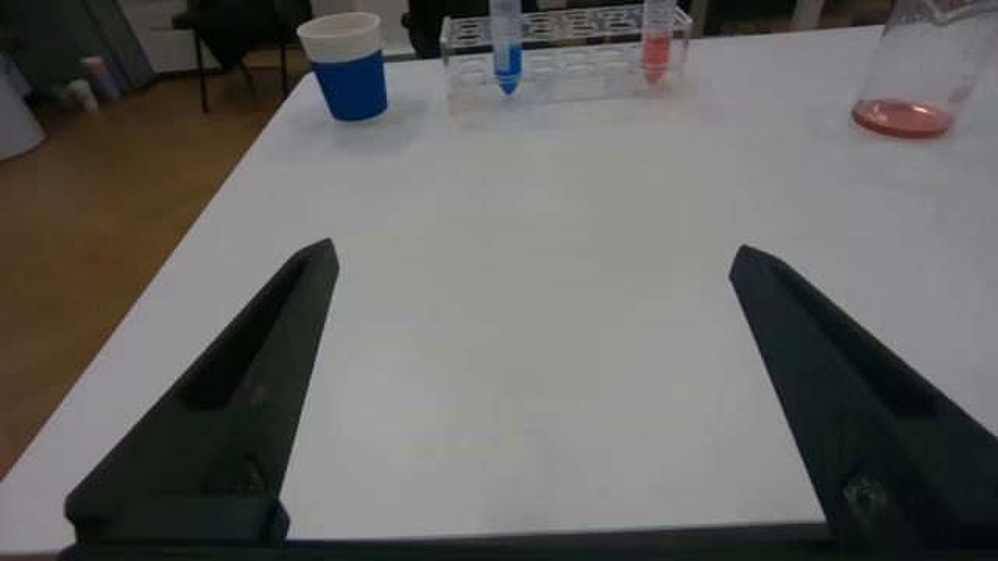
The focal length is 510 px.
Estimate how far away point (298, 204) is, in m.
0.41
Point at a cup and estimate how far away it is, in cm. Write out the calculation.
Position in the image: (340, 38)
Opposite edges: (314, 70), (382, 64)
Apparent size = sqrt((382 - 314)^2 + (70 - 64)^2) = 68 px
Actual size ≈ 6.4 cm
Depth = focal length * actual size / apparent size = 510 * 6.4 / 68 = 48.0 cm
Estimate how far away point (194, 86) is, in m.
2.70
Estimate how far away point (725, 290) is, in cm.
30.7
